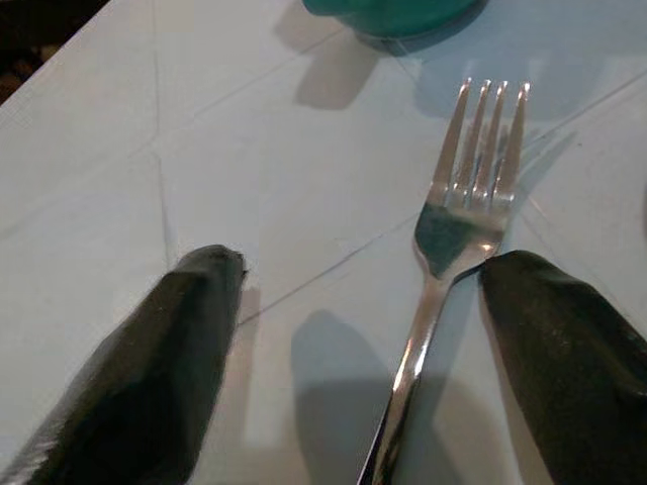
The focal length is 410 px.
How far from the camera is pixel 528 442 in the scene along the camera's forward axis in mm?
82

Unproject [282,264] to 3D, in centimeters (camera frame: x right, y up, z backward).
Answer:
(-1.2, -0.9, -12.4)

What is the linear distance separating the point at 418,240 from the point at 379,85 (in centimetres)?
7.1

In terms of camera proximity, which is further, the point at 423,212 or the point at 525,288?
the point at 423,212

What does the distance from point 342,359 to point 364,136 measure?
0.076 m

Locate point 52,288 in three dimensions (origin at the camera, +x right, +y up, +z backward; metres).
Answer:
(-0.095, -0.019, -0.144)

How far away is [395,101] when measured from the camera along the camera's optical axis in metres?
0.147

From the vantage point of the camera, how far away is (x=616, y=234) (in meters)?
0.101

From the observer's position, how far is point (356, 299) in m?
0.111

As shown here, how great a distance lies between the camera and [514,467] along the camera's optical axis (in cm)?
8.0

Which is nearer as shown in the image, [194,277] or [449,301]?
[194,277]

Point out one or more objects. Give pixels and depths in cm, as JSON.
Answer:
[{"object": "shiny steel fork", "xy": [444, 293], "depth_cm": 10.4}]

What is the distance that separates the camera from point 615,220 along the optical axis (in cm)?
10.3

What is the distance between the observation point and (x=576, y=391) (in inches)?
2.58

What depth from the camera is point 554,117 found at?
0.124 metres

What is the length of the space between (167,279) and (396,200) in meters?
0.071

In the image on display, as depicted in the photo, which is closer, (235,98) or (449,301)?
(449,301)

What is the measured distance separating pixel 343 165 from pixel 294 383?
2.78 inches
